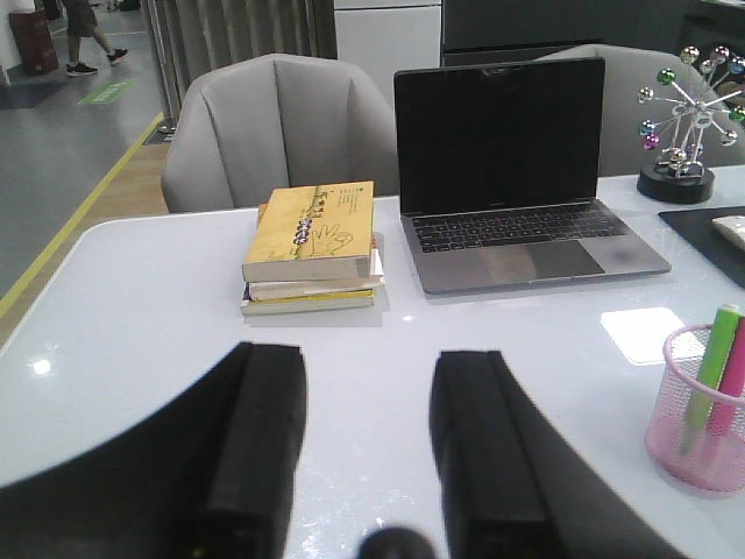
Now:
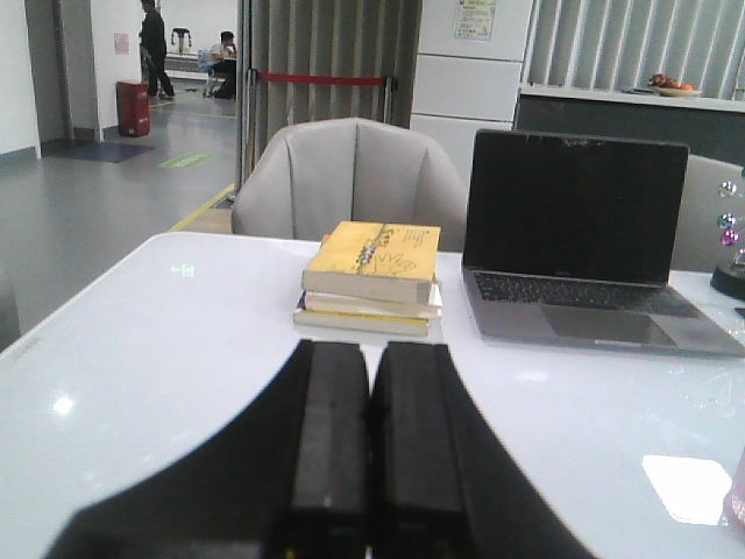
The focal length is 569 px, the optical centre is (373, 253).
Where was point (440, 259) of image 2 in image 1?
[378, 207]
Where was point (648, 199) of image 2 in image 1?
[571, 119]
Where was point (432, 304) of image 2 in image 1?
[373, 275]
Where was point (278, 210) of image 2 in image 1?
[210, 171]
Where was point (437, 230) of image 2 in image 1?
[370, 184]
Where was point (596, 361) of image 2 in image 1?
[532, 302]
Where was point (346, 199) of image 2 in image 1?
[277, 146]
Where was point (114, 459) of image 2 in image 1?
hidden
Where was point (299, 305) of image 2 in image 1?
[245, 297]
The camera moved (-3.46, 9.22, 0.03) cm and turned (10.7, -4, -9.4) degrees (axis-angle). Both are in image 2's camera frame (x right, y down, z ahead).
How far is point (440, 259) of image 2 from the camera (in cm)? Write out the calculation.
Match in image 1: (378, 207)
Lens distortion: small
Corrected for the turn = (378, 207) rotated by (-10.7, 4, 9.4) degrees = (417, 318)
Parallax in y = 318 - 259 = 59 px
Pixels from centre = 318 - 253 = 65 px
Depth = (focal length * move down - pixels from centre * move ahead) / parallax = (569 * 9.22 - 65 * 0.03) / 59 = (5246.18 - 1.95) / 59 = 5244.23 / 59 = 88.9 cm
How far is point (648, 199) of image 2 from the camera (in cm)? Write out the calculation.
Match in image 1: (571, 119)
Lens distortion: small
Corrected for the turn = (571, 119) rotated by (-10.7, 4, 9.4) degrees = (623, 262)
Parallax in y = 262 - 199 = 63 px
Pixels from centre = 262 - 253 = 9 px
Depth = (focal length * move down - pixels from centre * move ahead) / parallax = (569 * 9.22 - 9 * 0.03) / 63 = (5246.18 - 0.27) / 63 = 5245.91 / 63 = 83.3 cm
